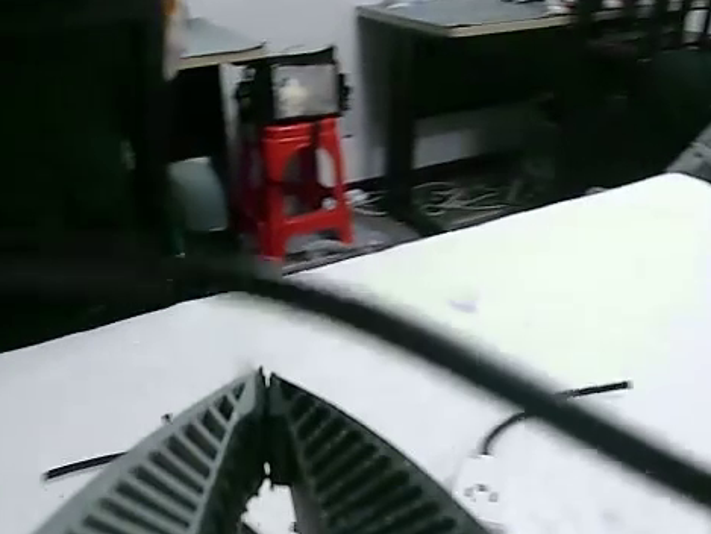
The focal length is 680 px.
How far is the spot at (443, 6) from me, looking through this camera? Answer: Close to 238.7cm.
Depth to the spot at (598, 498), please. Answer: 36.1cm from the camera.
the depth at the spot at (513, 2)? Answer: Somewhere near 239.6cm.
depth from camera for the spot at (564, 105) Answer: Its depth is about 226.2cm.
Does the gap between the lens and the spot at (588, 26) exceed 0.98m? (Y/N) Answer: Y
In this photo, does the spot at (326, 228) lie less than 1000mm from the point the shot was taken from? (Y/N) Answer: N
